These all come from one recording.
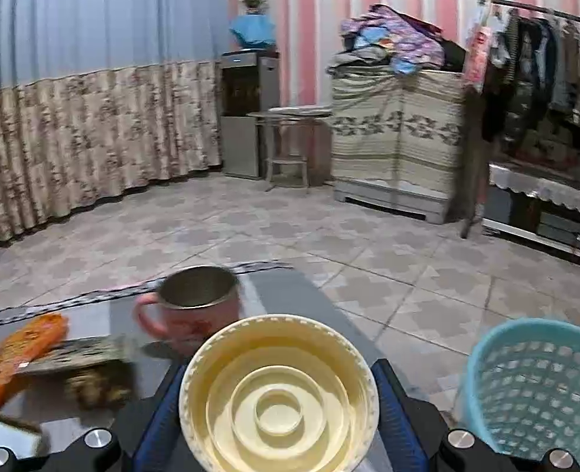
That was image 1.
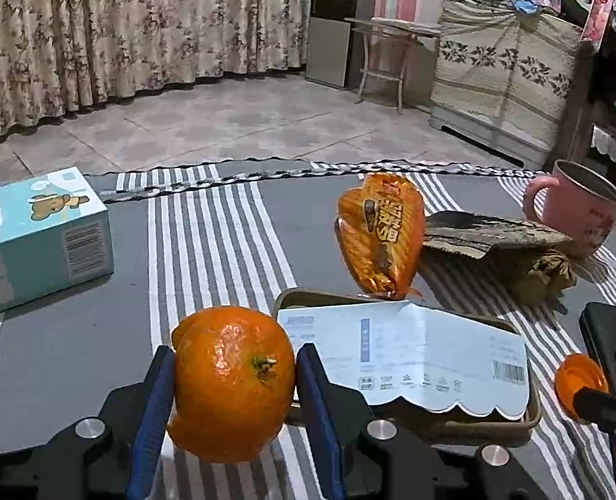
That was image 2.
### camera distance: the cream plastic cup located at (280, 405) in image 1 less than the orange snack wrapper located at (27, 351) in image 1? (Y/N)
Y.

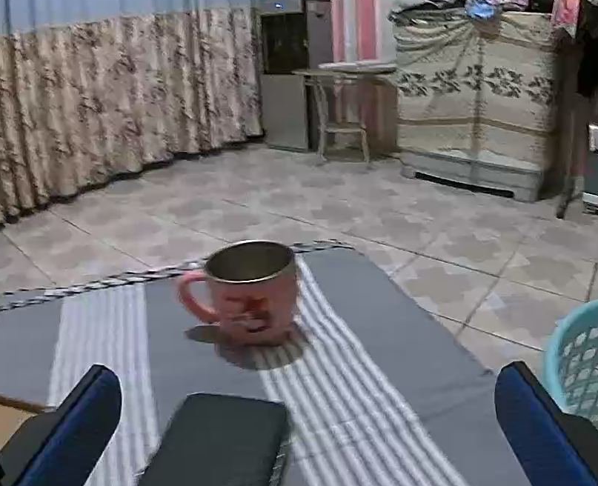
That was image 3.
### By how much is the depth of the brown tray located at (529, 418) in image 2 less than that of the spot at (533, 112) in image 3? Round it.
159 cm.

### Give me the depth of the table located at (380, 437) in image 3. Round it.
28 cm.

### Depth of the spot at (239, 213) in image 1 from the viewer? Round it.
211 cm.

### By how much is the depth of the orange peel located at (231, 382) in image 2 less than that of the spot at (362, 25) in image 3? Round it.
252 cm.

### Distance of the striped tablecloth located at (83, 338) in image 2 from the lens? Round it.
17 cm.

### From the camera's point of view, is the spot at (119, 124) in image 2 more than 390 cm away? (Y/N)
N.

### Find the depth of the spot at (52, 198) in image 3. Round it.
233 cm.

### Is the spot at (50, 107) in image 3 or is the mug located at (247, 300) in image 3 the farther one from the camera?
The spot at (50, 107) in image 3.

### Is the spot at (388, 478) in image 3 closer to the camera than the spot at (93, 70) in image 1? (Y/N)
Y.

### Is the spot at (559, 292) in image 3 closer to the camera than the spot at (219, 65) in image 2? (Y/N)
Y.

